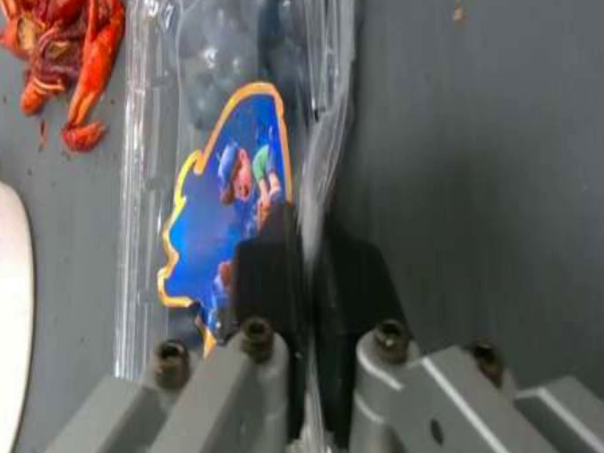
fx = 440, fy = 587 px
Q: From the blue-and-orange sticker located at [231, 200], how far is the surface at [310, 219]? Report lengths in inches.
A: 1.3
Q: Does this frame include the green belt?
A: no
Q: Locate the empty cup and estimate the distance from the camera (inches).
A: not in view
